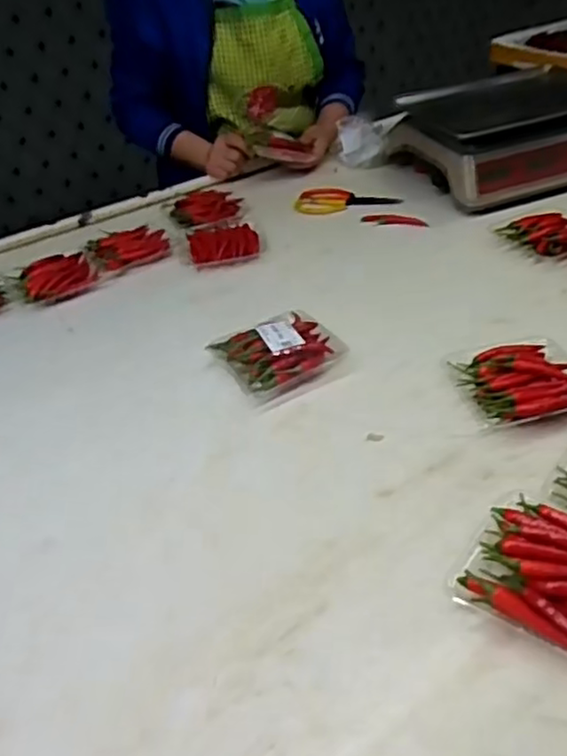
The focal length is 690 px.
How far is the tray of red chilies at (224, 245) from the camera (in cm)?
104.3
